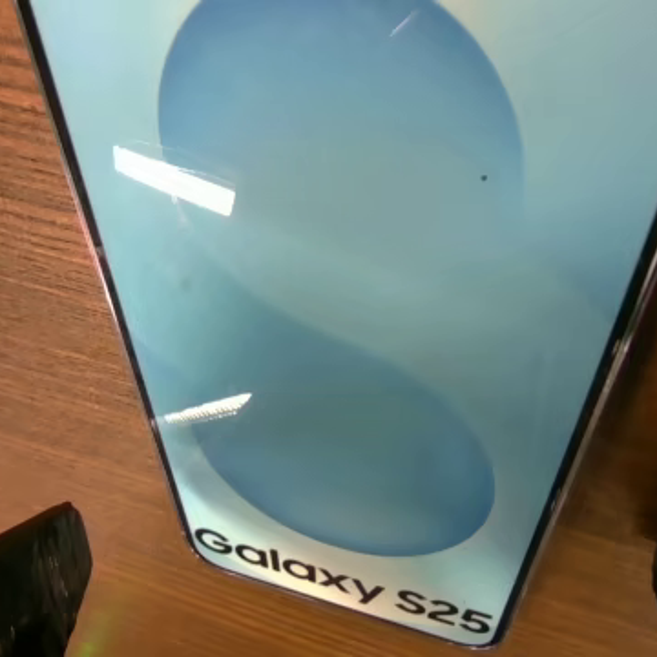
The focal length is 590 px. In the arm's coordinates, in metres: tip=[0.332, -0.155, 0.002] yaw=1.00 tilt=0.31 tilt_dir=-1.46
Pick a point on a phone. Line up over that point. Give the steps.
Phone: at (384, 176)
Spot straight below the gripper: (387, 504)
Error right in the picture ≈ -0.001 m
Error up in the picture ≈ 0.057 m
Picture right, in the arm's axes = (cos(yaw), sin(yaw)) = (cos(1.00), sin(1.00)) = (0.540, 0.841)
Picture up, in the arm's axes = (-sin(yaw), cos(yaw)) = (-0.841, 0.540)
Move = error right * picture right + error up * picture up = -0.001 * (0.540, 0.841) + 0.057 * (-0.841, 0.540) = (-0.048, 0.030) m
Target = tip + move = (0.332, -0.155) + (-0.048, 0.030) = (0.284, -0.125) m
Distance to move = sqrt((-0.048)^2 + 0.030^2) = 0.057 m
Lined up before the move (within 0.02 m)? 0.057 >= 0.02, so no
